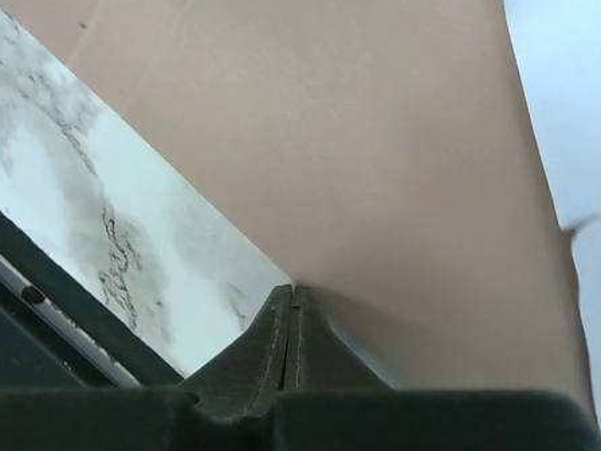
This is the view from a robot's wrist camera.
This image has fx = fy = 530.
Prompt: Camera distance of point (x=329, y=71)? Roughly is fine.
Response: Depth: 13 cm.

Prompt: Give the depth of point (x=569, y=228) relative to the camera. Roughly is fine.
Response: About 12 cm from the camera.

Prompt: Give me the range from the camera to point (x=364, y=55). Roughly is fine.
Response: I'd estimate 13 cm.

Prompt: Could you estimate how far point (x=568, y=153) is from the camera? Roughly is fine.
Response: 12 cm.

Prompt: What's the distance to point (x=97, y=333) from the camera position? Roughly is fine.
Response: About 19 cm from the camera.

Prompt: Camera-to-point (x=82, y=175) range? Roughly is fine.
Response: The camera is 17 cm from point (x=82, y=175).

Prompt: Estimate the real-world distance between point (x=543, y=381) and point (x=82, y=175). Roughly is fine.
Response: Around 15 cm, point to point.

